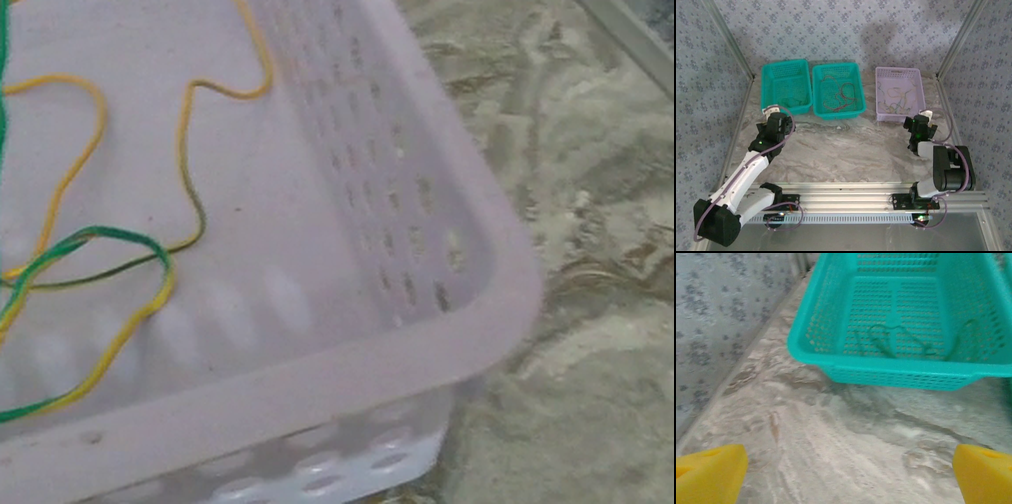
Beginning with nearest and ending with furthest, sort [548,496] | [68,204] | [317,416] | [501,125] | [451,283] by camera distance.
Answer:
[317,416] → [451,283] → [548,496] → [68,204] → [501,125]

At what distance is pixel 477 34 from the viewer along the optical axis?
276 mm

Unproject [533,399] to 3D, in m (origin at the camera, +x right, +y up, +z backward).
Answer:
(0.052, -0.039, -0.175)

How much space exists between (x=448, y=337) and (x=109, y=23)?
0.230 m

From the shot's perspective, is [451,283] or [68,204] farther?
[68,204]

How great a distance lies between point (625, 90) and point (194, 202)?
163mm

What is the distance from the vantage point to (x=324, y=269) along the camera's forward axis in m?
0.201

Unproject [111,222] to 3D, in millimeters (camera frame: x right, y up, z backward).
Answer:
(-66, 8, -215)

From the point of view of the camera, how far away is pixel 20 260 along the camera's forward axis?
0.677 ft

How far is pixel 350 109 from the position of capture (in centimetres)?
18.4

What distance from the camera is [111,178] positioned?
22.6 cm

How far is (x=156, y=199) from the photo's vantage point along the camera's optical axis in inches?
8.65

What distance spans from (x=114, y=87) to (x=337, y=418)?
0.198 metres

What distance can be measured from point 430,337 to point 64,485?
49mm

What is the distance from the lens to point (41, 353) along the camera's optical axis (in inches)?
7.36

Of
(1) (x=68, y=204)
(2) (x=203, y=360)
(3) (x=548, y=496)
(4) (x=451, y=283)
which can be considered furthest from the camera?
(1) (x=68, y=204)

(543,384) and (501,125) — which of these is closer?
(543,384)

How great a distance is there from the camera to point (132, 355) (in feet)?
0.609

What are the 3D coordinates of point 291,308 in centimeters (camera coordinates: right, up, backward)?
(-1.2, -1.6, -19.3)

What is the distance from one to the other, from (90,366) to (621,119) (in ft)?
0.633

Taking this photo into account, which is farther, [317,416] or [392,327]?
[392,327]

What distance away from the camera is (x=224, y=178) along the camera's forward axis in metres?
0.224

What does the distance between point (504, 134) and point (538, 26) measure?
2.70 inches
